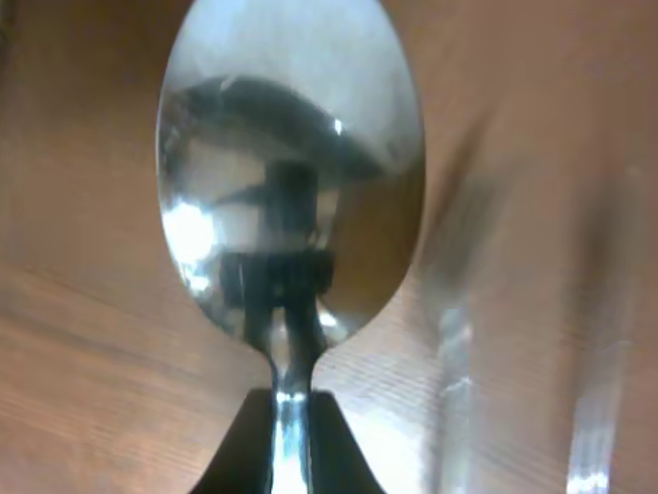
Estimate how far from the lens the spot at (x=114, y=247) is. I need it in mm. 160
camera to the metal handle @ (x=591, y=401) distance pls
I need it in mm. 187
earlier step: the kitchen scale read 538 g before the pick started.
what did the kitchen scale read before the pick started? it read 538 g.
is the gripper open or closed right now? it's closed on the handle of the thing it's holding.
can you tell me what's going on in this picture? a dark gripper is holding a shiny metal spoon up close to the camera, with two blurry silver utensils lying on a brown wooden surface to the right.
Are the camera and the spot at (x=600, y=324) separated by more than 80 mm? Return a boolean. true
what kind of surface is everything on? a brown wooden surface
